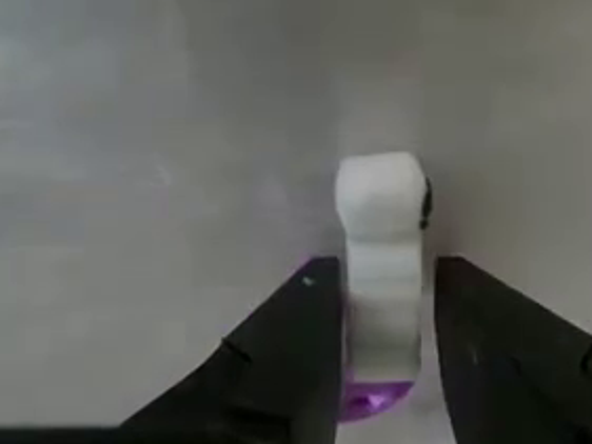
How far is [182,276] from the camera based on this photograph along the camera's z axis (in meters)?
0.12

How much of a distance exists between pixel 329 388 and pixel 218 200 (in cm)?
4.0

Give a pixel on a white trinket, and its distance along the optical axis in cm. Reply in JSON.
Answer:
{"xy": [382, 232], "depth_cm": 9.9}

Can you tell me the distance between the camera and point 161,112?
97 millimetres

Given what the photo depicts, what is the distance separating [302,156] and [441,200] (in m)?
0.02

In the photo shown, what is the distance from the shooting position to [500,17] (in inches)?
3.30

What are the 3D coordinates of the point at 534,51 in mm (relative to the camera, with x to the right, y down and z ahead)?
(31, -22, 86)

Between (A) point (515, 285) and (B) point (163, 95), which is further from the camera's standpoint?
(A) point (515, 285)

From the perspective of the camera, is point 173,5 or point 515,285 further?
point 515,285

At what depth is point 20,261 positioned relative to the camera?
11.9 centimetres

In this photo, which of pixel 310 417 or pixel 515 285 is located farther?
pixel 515 285

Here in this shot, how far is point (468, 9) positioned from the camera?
83 mm

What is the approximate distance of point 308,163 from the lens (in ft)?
0.33

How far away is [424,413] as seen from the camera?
0.14m

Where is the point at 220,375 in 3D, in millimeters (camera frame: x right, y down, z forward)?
(-7, 15, 69)

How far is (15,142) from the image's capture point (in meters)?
0.10

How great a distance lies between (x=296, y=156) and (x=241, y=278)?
0.03 m

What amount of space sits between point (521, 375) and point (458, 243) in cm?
4.3
